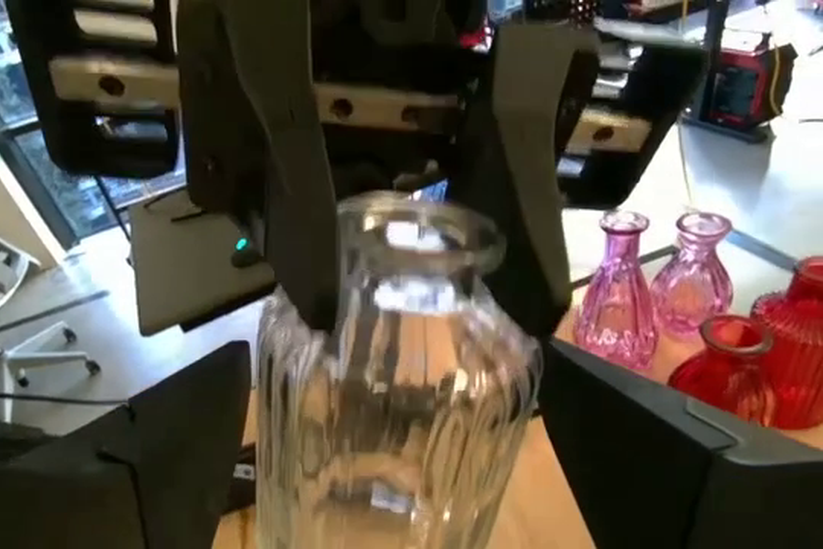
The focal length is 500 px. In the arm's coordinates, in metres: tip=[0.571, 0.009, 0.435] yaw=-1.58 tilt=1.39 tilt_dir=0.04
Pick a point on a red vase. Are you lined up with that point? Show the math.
Red vase: pixel (787, 310)
Spot straight below the gripper: (392, 359)
Error right in the image ≈ 0.246 m
Error up in the image ≈ 0.184 m
Image right, in the arm's axes = (cos(yaw), sin(yaw)) = (cos(-1.58), sin(-1.58)) = (-0.009, -1.000)
Image up, in the arm's axes = (-sin(yaw), cos(yaw)) = (1.000, -0.009)
Move = error right × image right + error up × image up = 0.246 × (-0.009, -1.000) + 0.184 × (1.000, -0.009) = (0.182, -0.248) m
New position = tip + move = (0.571, 0.009) + (0.182, -0.248) = (0.753, -0.239) m
Distance to move = √(0.182² + (-0.248)²) = 0.308 m
Lined up (within 0.02 m)? 0.308 ≥ 0.02, so no
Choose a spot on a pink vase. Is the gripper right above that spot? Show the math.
Pink vase: pixel (692, 292)
Spot straight below the gripper: (392, 359)
Error right in the image ≈ 0.241 m
Error up in the image ≈ 0.272 m
Image right, in the arm's axes = (cos(yaw), sin(yaw)) = (cos(-1.58), sin(-1.58)) = (-0.009, -1.000)
Image up, in the arm's axes = (-sin(yaw), cos(yaw)) = (1.000, -0.009)
Move = error right × image right + error up × image up = 0.241 × (-0.009, -1.000) + 0.272 × (1.000, -0.009) = (0.270, -0.243) m
New position = tip + move = (0.571, 0.009) + (0.270, -0.243) = (0.841, -0.234) m
Distance to move = √(0.270² + (-0.243)²) = 0.363 m
Lined up (within 0.02 m)? 0.363 ≥ 0.02, so no
